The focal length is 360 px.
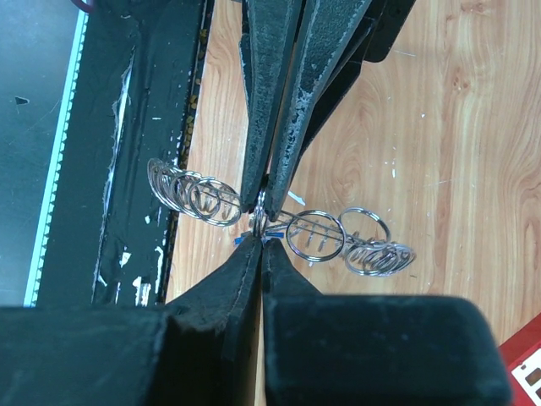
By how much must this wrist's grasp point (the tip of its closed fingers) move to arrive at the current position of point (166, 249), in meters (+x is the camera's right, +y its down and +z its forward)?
(-0.101, 0.029, 0.215)

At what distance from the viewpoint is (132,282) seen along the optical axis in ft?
1.184

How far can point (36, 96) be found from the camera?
14.92 inches

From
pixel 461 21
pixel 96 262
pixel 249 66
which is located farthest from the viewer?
pixel 461 21

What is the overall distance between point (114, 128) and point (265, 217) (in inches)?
11.98

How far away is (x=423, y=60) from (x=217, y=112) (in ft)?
0.746

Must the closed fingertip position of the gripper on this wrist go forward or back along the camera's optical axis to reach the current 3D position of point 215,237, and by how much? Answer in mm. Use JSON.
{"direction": "forward", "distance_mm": 215}

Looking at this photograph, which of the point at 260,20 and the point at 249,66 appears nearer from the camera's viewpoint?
the point at 260,20

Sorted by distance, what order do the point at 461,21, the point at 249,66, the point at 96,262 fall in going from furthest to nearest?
the point at 461,21 > the point at 96,262 > the point at 249,66

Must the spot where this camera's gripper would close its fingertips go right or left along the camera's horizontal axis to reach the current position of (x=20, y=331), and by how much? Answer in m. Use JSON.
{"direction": "left", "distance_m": 0.020}

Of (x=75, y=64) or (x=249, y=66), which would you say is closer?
(x=249, y=66)

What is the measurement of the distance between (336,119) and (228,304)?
32.5 centimetres

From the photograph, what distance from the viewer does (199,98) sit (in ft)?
1.248

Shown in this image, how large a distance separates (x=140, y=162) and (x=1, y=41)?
200 millimetres

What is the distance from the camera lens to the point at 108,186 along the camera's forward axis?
368mm

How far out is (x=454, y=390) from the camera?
2.9cm

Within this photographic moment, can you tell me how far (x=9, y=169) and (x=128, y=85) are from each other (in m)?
0.148

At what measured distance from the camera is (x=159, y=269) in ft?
1.189

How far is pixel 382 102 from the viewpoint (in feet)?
1.241

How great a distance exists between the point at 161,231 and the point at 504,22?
0.430m

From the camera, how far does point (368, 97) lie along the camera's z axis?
379mm

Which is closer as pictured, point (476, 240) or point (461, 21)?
point (476, 240)

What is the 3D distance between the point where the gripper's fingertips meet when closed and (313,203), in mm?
224

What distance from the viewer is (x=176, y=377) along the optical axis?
43 mm

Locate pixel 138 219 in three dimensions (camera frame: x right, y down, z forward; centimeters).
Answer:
(-13.3, 1.6, 36.7)

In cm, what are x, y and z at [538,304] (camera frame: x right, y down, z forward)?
(26.8, 10.2, 35.5)

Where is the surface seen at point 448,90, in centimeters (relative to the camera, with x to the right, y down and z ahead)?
(18.9, -11.9, 37.9)
